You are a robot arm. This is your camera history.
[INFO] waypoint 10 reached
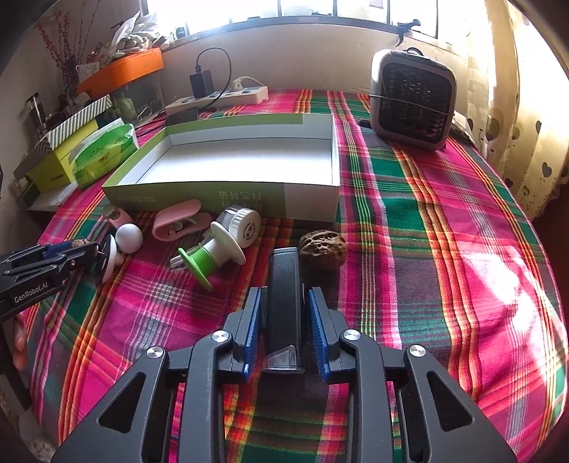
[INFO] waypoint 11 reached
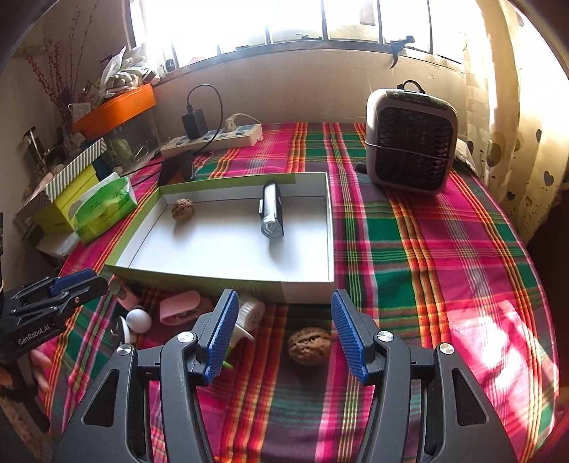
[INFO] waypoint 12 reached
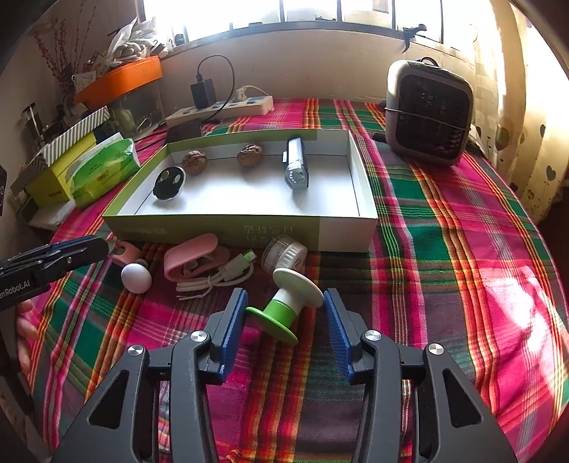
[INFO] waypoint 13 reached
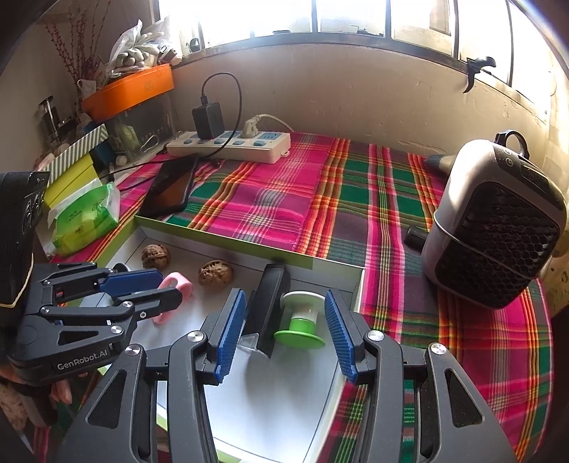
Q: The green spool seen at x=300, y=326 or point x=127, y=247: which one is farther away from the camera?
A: point x=127, y=247
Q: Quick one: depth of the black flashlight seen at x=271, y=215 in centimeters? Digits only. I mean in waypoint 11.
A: 21.5
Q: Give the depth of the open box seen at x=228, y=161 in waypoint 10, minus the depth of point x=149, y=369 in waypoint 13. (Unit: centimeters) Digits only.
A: 17.5
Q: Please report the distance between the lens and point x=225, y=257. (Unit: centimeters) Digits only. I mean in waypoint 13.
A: 19.1
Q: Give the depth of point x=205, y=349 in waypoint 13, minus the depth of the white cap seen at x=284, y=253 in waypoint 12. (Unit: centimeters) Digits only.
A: -5.5
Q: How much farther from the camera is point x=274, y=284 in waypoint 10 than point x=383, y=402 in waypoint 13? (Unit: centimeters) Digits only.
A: 6.7
